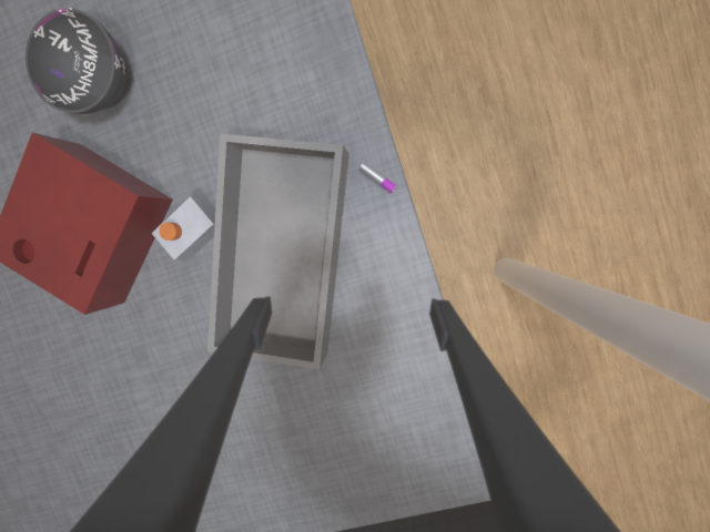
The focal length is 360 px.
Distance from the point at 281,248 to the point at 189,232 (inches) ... 4
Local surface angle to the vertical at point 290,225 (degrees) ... 90
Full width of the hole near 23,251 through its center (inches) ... 1
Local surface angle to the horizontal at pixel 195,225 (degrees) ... 0
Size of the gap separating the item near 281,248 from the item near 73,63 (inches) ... 5
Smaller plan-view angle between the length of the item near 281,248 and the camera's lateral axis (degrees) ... 84
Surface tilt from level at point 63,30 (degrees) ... 64
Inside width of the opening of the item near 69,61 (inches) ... 4
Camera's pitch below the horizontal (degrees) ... 80
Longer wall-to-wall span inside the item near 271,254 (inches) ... 9
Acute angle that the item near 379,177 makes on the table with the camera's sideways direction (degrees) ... 36
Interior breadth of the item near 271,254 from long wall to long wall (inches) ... 4
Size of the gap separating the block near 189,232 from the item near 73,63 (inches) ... 5
